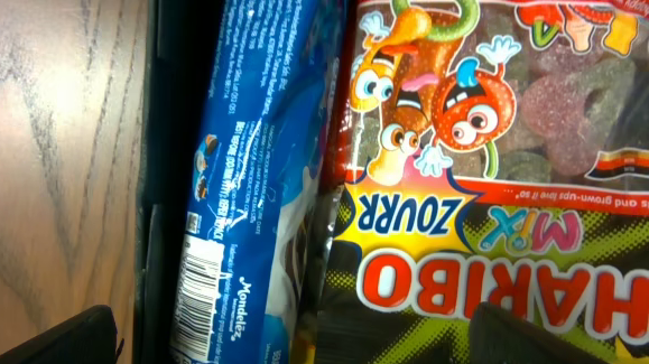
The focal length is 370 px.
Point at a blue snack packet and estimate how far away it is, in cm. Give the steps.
Position in the image: (271, 91)
Endpoints: (193, 184), (312, 204)
Apparent size = sqrt((312 - 193)^2 + (204 - 184)^2) = 121 px
Real size ≈ 3.6 cm
Distance = focal length * real size / apparent size = 370 * 3.6 / 121 = 11.0 cm
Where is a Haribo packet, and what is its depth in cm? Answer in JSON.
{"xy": [488, 150], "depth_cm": 11.3}
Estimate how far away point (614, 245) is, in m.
0.115
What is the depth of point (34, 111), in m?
0.174
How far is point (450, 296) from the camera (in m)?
0.119
